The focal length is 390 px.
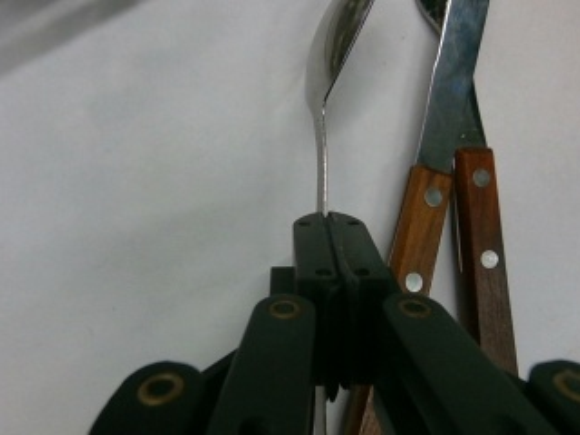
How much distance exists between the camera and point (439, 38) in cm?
13.5

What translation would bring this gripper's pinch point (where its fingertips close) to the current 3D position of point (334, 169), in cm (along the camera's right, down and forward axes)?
(0.4, -2.4, 1.8)

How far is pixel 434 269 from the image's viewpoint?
134 millimetres

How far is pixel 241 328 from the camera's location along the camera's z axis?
12.5cm

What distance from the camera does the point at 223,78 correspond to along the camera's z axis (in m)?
0.13

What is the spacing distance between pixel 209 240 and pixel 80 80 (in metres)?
0.07

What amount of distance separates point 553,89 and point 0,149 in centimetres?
18.9

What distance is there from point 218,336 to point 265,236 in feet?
0.11

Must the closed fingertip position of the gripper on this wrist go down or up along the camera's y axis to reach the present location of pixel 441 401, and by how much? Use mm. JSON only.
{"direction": "down", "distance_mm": 16}

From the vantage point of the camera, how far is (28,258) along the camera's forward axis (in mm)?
119

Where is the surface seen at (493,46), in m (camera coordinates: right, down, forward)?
(0.074, -0.062, 0.141)

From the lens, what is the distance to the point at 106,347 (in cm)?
12.0

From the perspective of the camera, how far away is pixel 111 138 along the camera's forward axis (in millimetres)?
124

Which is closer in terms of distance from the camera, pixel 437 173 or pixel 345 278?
pixel 345 278

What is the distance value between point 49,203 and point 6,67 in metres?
0.04

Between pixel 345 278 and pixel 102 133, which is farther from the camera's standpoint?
pixel 102 133

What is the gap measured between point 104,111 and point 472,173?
0.394 feet

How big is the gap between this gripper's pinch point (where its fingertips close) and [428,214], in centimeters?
3.7

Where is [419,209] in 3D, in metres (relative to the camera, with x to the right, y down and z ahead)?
(0.041, -0.003, 0.125)

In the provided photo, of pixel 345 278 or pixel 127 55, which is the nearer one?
pixel 345 278

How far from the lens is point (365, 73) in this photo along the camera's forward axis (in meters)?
0.14

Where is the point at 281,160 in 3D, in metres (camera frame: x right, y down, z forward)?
(-0.003, -0.019, 0.130)

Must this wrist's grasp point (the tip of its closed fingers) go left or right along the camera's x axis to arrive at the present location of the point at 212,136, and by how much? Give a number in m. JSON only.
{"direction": "left", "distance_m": 0.035}

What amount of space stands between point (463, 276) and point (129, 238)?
109 millimetres

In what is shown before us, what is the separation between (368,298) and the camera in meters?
0.08
